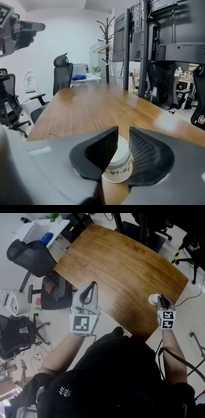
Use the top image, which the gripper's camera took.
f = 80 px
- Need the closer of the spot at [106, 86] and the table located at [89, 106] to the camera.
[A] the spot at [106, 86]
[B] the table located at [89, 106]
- [B] the table located at [89, 106]
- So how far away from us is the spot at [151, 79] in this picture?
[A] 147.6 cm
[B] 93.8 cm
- [B] 93.8 cm
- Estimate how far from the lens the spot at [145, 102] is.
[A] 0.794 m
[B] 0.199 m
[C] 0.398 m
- [C] 0.398 m
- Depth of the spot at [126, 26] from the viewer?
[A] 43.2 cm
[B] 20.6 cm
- [A] 43.2 cm
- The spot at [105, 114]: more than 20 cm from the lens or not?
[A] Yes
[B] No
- [A] Yes
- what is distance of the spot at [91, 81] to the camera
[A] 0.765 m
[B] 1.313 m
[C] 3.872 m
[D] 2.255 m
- [B] 1.313 m
